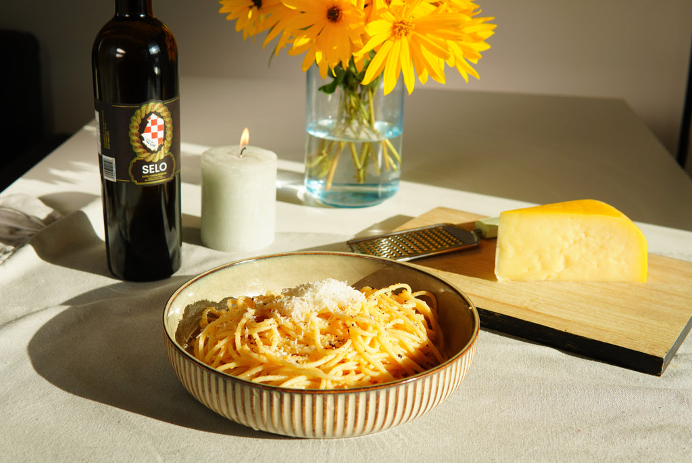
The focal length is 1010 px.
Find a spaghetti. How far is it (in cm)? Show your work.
Position in the image: (322, 337)
Endpoints: (192, 343), (440, 330)
Span in the image = sqrt((440 - 192)**2 + (343 - 330)**2) = 248 px
Actual span ~ 17.8 cm
Depth = focal length * actual span / span in the image = 1010 * 17.8 / 248 = 72.5 cm
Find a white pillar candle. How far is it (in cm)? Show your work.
Position in the image: (238, 198)
Endpoints: (236, 251), (239, 145)
Span in the image = sqrt((239 - 236)**2 + (251 - 145)**2) = 106 px
Actual span ~ 9.8 cm
Depth = focal length * actual span / span in the image = 1010 * 9.8 / 106 = 93.4 cm
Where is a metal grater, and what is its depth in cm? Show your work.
Position in the image: (416, 242)
Endpoints: (351, 248), (478, 237)
Span in the image = sqrt((478 - 351)**2 + (248 - 237)**2) = 127 px
Actual span ~ 11.7 cm
Depth = focal length * actual span / span in the image = 1010 * 11.7 / 127 = 93.0 cm
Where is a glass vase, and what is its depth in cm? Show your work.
Position in the image: (351, 139)
Endpoints: (346, 71), (357, 206)
Span in the image = sqrt((357 - 346)**2 + (206 - 71)**2) = 135 px
Actual span ~ 14.0 cm
Depth = focal length * actual span / span in the image = 1010 * 14.0 / 135 = 104.7 cm
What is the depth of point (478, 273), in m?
0.899
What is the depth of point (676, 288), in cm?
88.1
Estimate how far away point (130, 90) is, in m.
0.822
